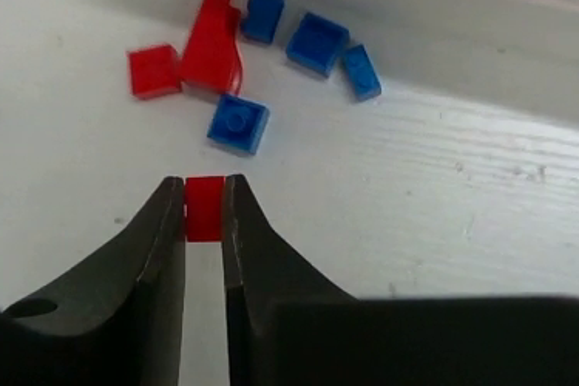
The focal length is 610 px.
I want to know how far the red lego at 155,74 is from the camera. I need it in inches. 8.4
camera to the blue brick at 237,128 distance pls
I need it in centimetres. 20.0
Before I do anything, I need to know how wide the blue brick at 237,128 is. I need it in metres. 0.017
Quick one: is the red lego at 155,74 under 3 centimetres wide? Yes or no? Yes.
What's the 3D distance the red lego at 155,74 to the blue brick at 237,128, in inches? 1.4
